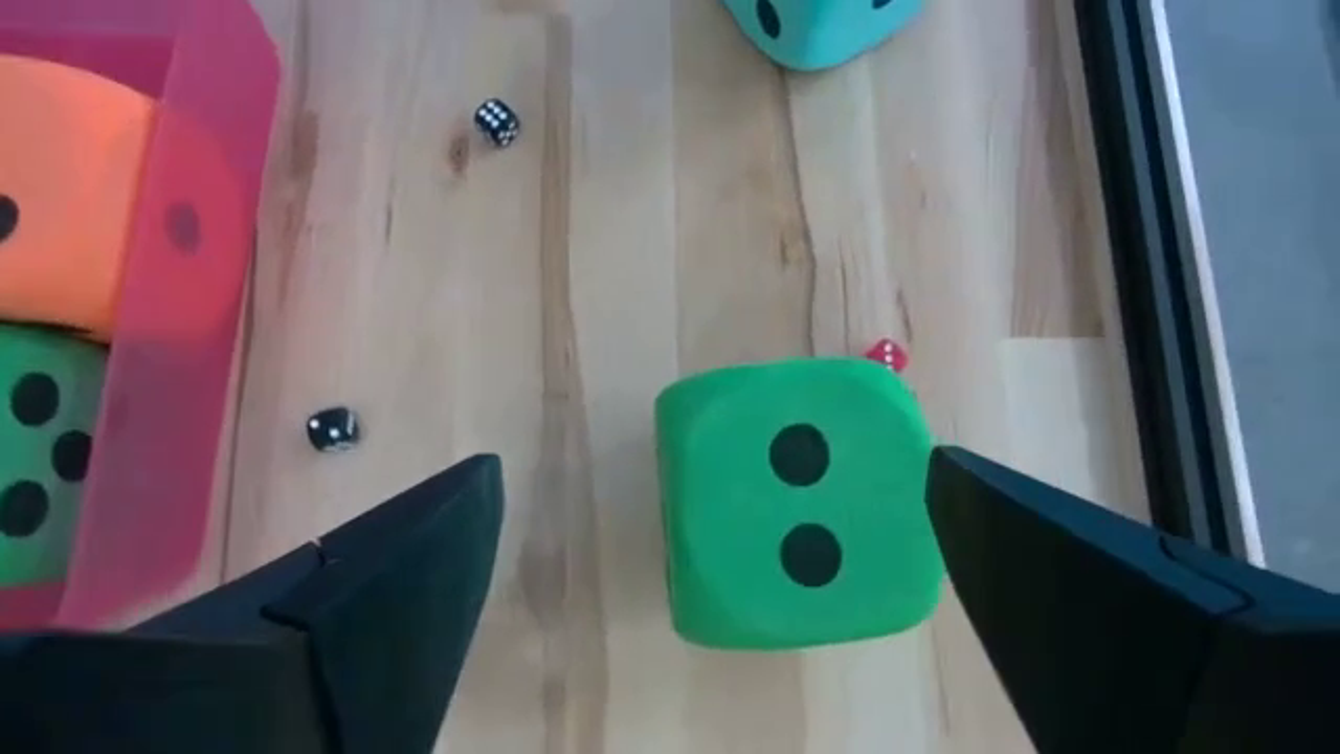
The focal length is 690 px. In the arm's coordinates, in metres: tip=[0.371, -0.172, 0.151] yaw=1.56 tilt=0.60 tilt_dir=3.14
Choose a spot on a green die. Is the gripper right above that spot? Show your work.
Green die: pixel (792, 438)
Where the gripper would land: (706, 510)
Gap right in the picture ~ 0.024 m
Gap up in the picture ~ 0.019 m
Picture right, in the arm's axes = (cos(yaw), sin(yaw)) = (cos(1.56), sin(1.56)) = (0.011, 1.000)
Picture up, in the arm's axes = (-sin(yaw), cos(yaw)) = (-1.000, 0.011)
Move = gap right * picture right + gap up * picture up = 0.024 * (0.011, 1.000) + 0.019 * (-1.000, 0.011) = (-0.019, 0.024) m
Goal = tip + move = (0.371, -0.172) + (-0.019, 0.024) = (0.352, -0.148) m
Length of the move = sqrt((-0.019)**2 + 0.024**2) = 0.031 m
Lined up (within 0.02 m)? 0.031 >= 0.02, so no
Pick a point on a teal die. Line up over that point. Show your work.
Teal die: pixel (811, 32)
Where the gripper would land: (706, 510)
Gap right in the picture ~ 0.045 m
Gap up in the picture ~ 0.184 m
Picture right, in the arm's axes = (cos(yaw), sin(yaw)) = (cos(1.56), sin(1.56)) = (0.011, 1.000)
Picture up, in the arm's axes = (-sin(yaw), cos(yaw)) = (-1.000, 0.011)
Move = gap right * picture right + gap up * picture up = 0.045 * (0.011, 1.000) + 0.184 * (-1.000, 0.011) = (-0.184, 0.047) m
Goal = tip + move = (0.371, -0.172) + (-0.184, 0.047) = (0.187, -0.125) m
Length of the move = sqrt((-0.184)**2 + 0.047**2) = 0.190 m
Lined up before moving (within 0.02 m)? 0.190 >= 0.02, so no
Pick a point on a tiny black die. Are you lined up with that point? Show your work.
Tiny black die: pixel (331, 426)
Where the gripper would land: (706, 510)
Gap right in the picture ~ -0.136 m
Gap up in the picture ~ 0.033 m
Picture right, in the arm's axes = (cos(yaw), sin(yaw)) = (cos(1.56), sin(1.56)) = (0.011, 1.000)
Picture up, in the arm's axes = (-sin(yaw), cos(yaw)) = (-1.000, 0.011)
Move = gap right * picture right + gap up * picture up = -0.136 * (0.011, 1.000) + 0.033 * (-1.000, 0.011) = (-0.034, -0.136) m
Goal = tip + move = (0.371, -0.172) + (-0.034, -0.136) = (0.337, -0.308) m
Length of the move = sqrt((-0.034)**2 + (-0.136)**2) = 0.140 m
Lined up (within 0.02 m)? 0.140 >= 0.02, so no
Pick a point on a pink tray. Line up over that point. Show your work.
Pink tray: pixel (183, 49)
Where the gripper would land: (706, 510)
Gap right in the picture ~ -0.176 m
Gap up in the picture ~ 0.152 m
Picture right, in the arm's axes = (cos(yaw), sin(yaw)) = (cos(1.56), sin(1.56)) = (0.011, 1.000)
Picture up, in the arm's axes = (-sin(yaw), cos(yaw)) = (-1.000, 0.011)
Move = gap right * picture right + gap up * picture up = -0.176 * (0.011, 1.000) + 0.152 * (-1.000, 0.011) = (-0.154, -0.174) m
Goal = tip + move = (0.371, -0.172) + (-0.154, -0.174) = (0.217, -0.346) m
Length of the move = sqrt((-0.154)**2 + (-0.174)**2) = 0.232 m
Lined up before moving (within 0.02 m)? 0.232 >= 0.02, so no
